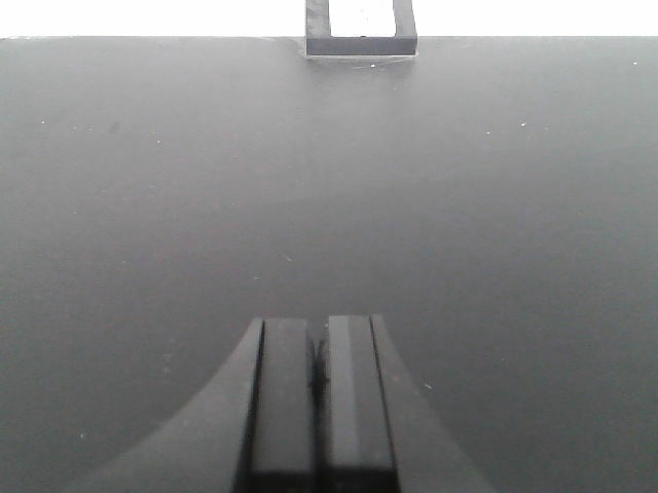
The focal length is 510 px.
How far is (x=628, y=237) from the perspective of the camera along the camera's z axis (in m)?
0.371

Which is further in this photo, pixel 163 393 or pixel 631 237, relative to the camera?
pixel 631 237

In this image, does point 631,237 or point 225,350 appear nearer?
point 225,350

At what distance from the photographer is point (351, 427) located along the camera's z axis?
3.21 inches

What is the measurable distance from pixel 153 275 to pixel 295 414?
262 millimetres

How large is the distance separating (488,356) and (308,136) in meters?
0.285

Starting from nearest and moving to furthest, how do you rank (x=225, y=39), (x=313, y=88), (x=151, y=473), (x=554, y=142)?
(x=151, y=473) → (x=554, y=142) → (x=313, y=88) → (x=225, y=39)

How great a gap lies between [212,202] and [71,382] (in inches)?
6.82

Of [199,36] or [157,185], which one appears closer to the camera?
[157,185]

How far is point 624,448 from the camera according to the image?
0.779ft

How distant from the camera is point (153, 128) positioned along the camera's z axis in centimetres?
50.0

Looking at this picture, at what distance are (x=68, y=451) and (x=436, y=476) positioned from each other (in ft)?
0.715

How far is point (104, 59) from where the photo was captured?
658mm

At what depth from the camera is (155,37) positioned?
0.729 meters

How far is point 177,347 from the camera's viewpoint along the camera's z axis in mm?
281

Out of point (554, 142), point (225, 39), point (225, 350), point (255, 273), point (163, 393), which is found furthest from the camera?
point (225, 39)

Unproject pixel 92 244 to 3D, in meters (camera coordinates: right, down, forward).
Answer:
(-0.155, 0.014, 0.351)

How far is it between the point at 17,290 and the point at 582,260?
0.367m

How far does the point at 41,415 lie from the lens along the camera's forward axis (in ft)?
0.804

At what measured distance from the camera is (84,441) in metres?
0.235

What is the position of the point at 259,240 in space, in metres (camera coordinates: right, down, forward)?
(-0.041, 0.011, 0.359)

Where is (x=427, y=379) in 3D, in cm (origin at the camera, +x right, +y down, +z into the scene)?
(5.7, 8.1, 26.6)

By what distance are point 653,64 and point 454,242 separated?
53.1 cm
